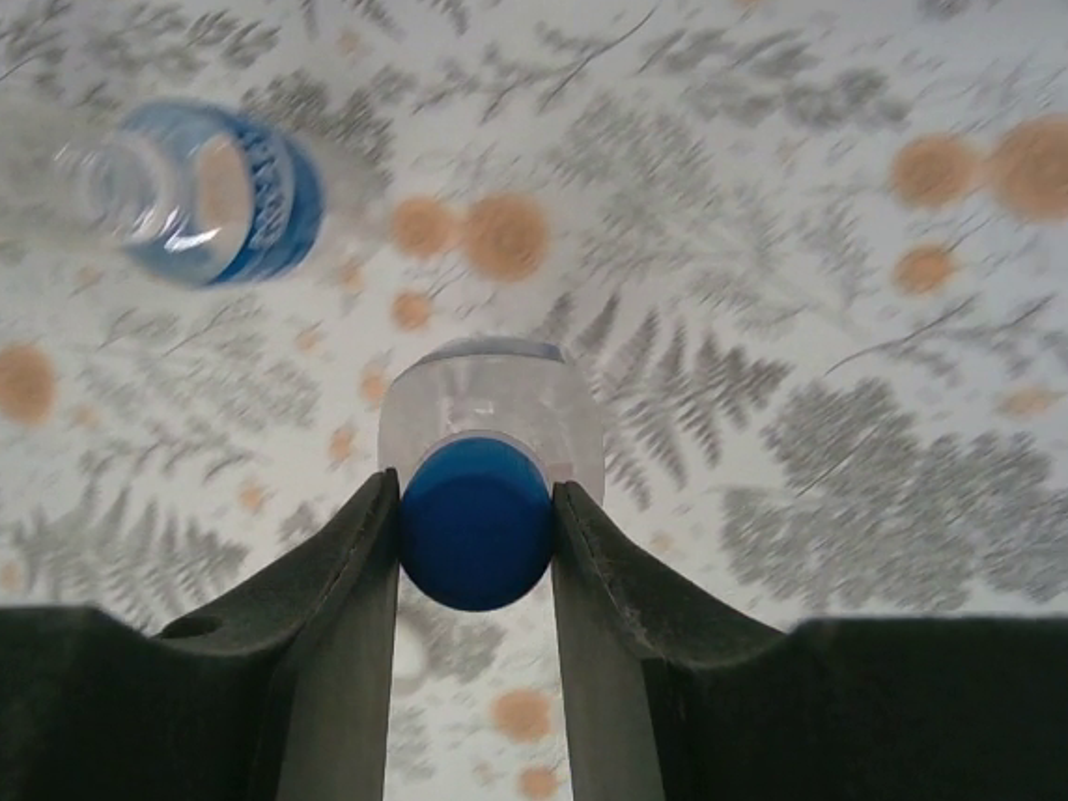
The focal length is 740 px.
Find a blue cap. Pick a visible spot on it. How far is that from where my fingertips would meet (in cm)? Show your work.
Where the fingertips would meet: at (478, 493), depth ≈ 14.9 cm
Blue cap: at (477, 499), depth ≈ 13.2 cm
Forward = object depth − fingertip depth = 13.2 − 14.9 = -1.7 cm
Right of the fingertips ≈ 0.0 cm
Down from the fingertips ≈ -0.1 cm
Straight-line distance = √(forward² + right² + down²) = √((-1.7)² + 0.0² + (-0.1)²) = 1.7 cm
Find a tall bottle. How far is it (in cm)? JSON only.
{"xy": [204, 191], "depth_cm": 22.8}
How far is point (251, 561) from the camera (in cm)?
39.8
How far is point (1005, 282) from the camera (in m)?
0.29
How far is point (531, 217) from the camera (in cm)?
33.2
